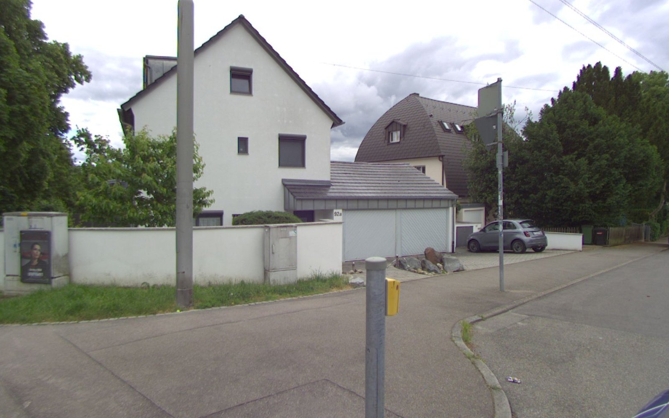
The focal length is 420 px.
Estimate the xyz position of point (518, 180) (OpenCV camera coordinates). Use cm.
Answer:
(1051, -156, 2466)

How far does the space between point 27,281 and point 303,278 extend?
5.08 metres

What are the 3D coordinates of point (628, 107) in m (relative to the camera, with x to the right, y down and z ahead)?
(19.92, -6.65, 29.72)

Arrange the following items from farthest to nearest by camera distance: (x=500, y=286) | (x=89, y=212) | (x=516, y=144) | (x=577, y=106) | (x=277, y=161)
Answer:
(x=516, y=144), (x=577, y=106), (x=277, y=161), (x=89, y=212), (x=500, y=286)

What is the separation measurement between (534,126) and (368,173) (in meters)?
10.4

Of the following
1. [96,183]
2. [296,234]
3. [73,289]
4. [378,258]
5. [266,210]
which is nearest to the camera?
[73,289]

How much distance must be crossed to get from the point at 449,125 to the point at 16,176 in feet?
93.0

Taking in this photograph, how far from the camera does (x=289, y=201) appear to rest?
54.5ft

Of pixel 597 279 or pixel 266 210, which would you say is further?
pixel 266 210

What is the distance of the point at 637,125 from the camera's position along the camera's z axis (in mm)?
23936

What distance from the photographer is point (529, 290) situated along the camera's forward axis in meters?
8.65

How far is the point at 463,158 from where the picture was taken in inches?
1074

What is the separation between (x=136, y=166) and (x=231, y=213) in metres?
6.93

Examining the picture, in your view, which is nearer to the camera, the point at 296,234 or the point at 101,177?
the point at 296,234

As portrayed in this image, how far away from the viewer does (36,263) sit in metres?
7.02

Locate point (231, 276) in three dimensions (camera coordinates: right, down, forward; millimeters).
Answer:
(-2022, 1264, 8030)

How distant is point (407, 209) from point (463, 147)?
10696 millimetres

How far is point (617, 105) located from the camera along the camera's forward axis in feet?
98.8

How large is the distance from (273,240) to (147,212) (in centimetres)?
366

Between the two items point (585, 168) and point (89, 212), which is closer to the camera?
point (89, 212)

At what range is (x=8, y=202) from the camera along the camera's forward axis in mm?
28339

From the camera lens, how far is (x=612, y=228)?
23.1 meters

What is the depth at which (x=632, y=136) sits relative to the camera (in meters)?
23.8
